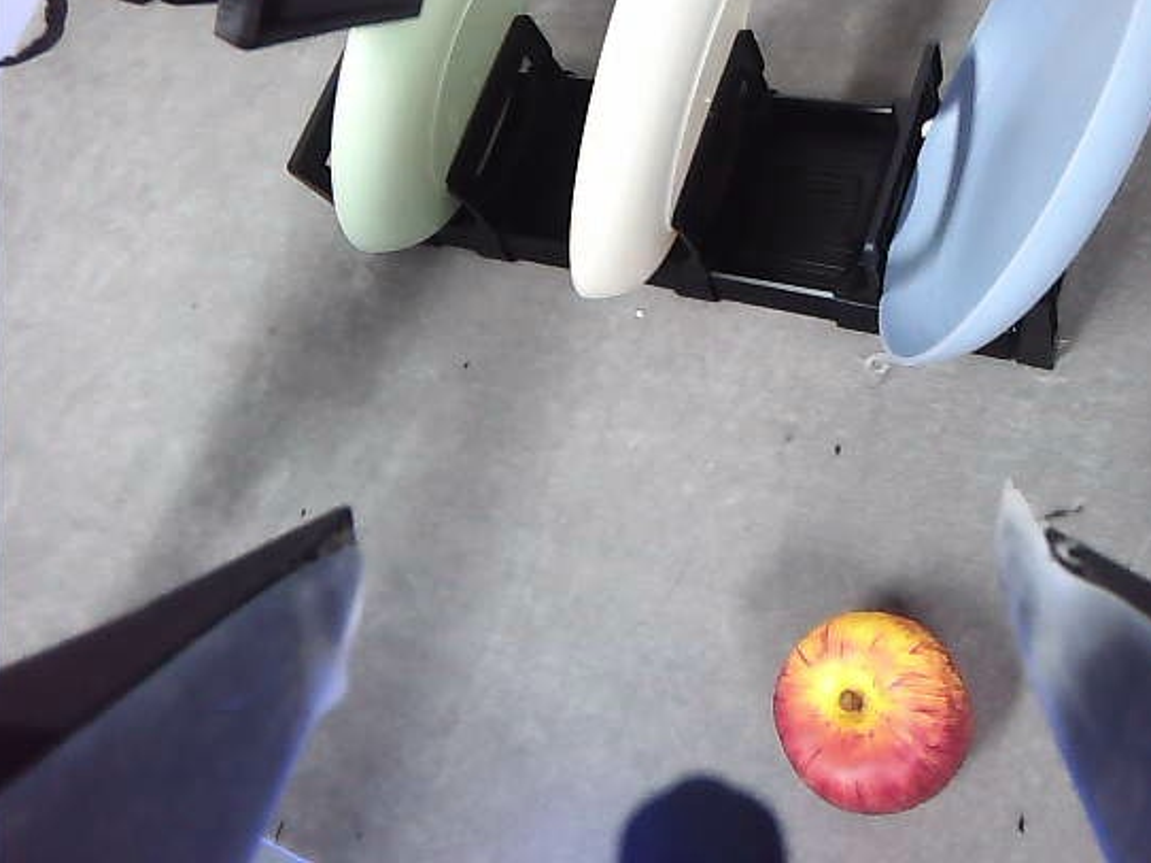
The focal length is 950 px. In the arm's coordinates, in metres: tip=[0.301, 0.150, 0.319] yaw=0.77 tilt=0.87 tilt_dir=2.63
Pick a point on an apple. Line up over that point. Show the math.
Apple: at (873, 711)
Spot straight below the gripper: (898, 710)
Gap right in the image ≈ -0.008 m
Gap up in the image ≈ 0.000 m
Image right, in the arm's axes = (cos(yaw), sin(yaw)) = (cos(0.77), sin(0.77)) = (0.718, 0.696)
Image up, in the arm's axes = (-sin(yaw), cos(yaw)) = (-0.696, 0.718)
Move = gap right × image right + gap up × image up = -0.008 × (0.718, 0.696) + 0.000 × (-0.696, 0.718) = (-0.006, -0.006) m
Target = tip + move = (0.301, 0.150) + (-0.006, -0.006) = (0.295, 0.144) m
Distance to move = √((-0.006)² + (-0.006)²) = 0.008 m
Already lined up (within 0.02 m)? 0.008 < 0.02, so yes
